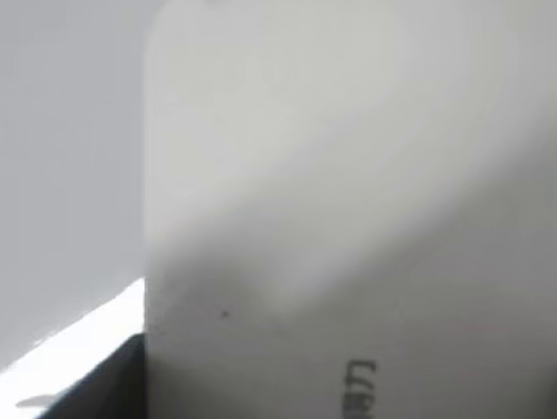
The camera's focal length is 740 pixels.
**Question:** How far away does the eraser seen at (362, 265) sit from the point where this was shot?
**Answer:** ~4.0 in

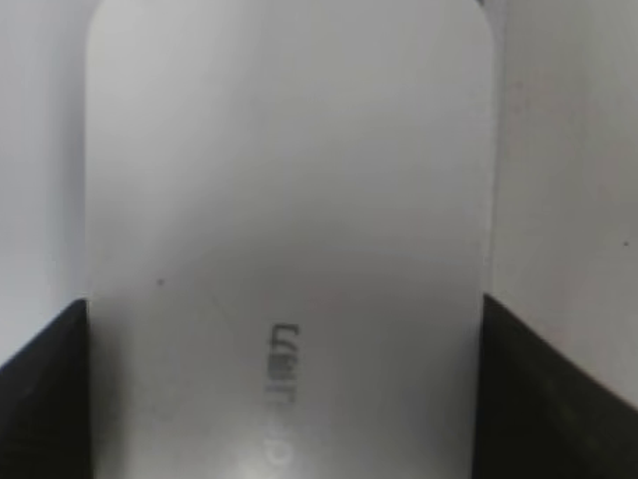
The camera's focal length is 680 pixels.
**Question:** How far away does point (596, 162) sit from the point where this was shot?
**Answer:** ~5.9 in

